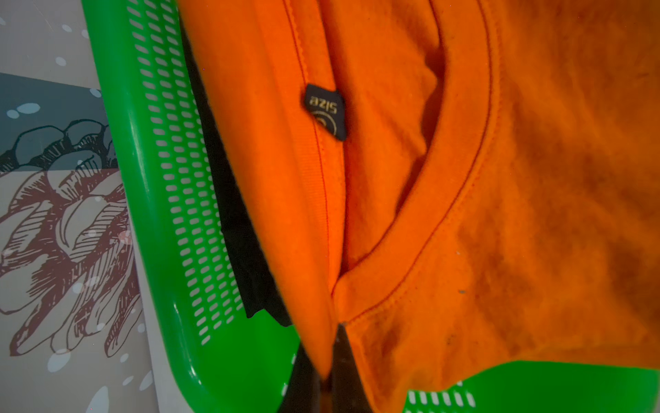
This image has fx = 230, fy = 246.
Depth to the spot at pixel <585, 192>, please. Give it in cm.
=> 9.1
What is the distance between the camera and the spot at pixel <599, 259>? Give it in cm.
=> 9.2
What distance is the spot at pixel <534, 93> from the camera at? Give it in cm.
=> 9.6
